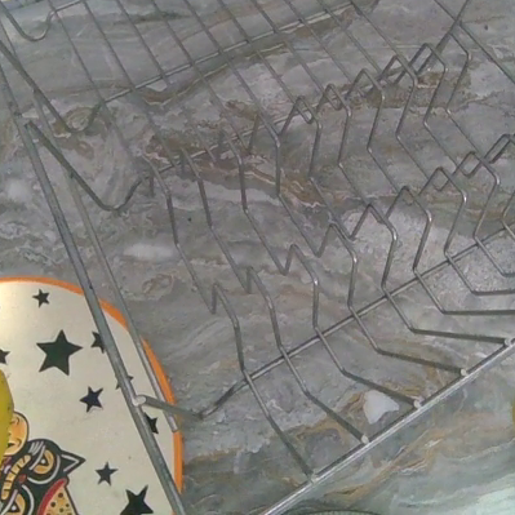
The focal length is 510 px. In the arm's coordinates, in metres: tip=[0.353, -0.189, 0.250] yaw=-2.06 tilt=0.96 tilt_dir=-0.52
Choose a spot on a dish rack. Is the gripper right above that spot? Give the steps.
Dish rack: pixel (362, 212)
Spot straight below the gripper: (248, 458)
Error right in the image ≈ 0.081 m
Error up in the image ≈ 0.162 m
Image right, in the arm's axes = (cos(yaw), sin(yaw)) = (cos(-2.06), sin(-2.06)) = (-0.470, -0.883)
Image up, in the arm's axes = (-sin(yaw), cos(yaw)) = (0.883, -0.470)
Move = error right · image right + error up · image up = 0.081 · (-0.470, -0.883) + 0.162 · (0.883, -0.470) = (0.105, -0.148) m
Target = tip + move = (0.353, -0.189) + (0.105, -0.148) = (0.458, -0.337) m
Distance to move = √(0.105² + (-0.148)²) = 0.181 m
Lined up (within 0.02 m)? 0.181 ≥ 0.02, so no
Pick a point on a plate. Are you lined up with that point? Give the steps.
Plate: pixel (75, 460)
Spot straight below the gripper: (248, 458)
Error right in the image ≈ -0.097 m
Error up in the image ≈ -0.002 m
Image right, in the arm's axes = (cos(yaw), sin(yaw)) = (cos(-2.06), sin(-2.06)) = (-0.470, -0.883)
Image up, in the arm's axes = (-sin(yaw), cos(yaw)) = (0.883, -0.470)
Move = error right · image right + error up · image up = -0.097 · (-0.470, -0.883) + (-0.002) · (0.883, -0.470) = (0.044, 0.087) m
Target = tip + move = (0.353, -0.189) + (0.044, 0.087) = (0.397, -0.102) m
Distance to move = √(0.044² + 0.087²) = 0.097 m
Lined up (within 0.02 m)? 0.097 ≥ 0.02, so no
